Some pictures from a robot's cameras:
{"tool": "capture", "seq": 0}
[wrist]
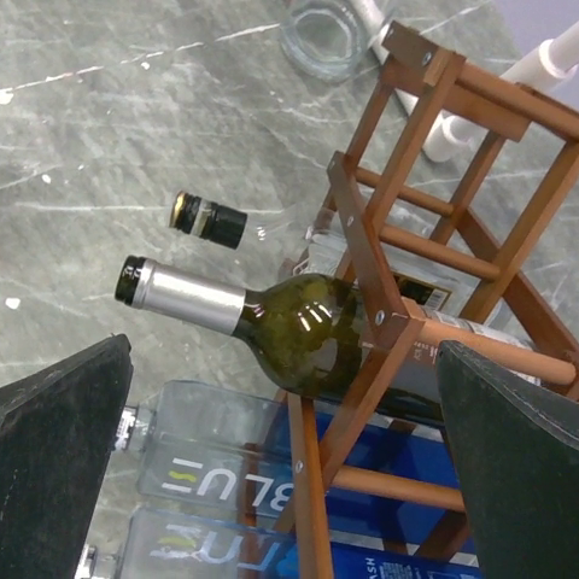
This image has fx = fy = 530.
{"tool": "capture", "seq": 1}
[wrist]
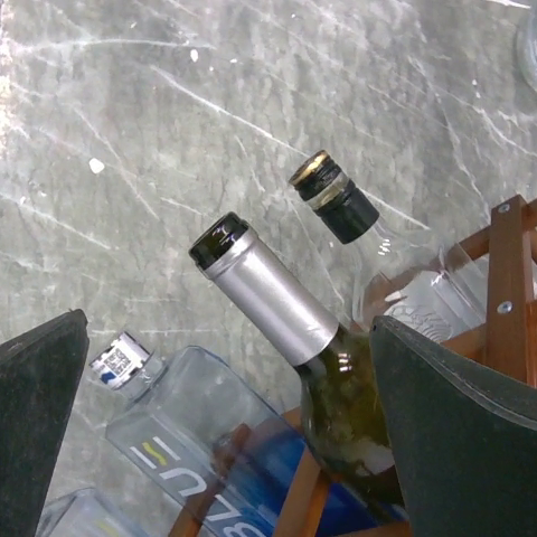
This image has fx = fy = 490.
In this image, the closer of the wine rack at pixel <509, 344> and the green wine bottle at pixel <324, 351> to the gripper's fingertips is the green wine bottle.
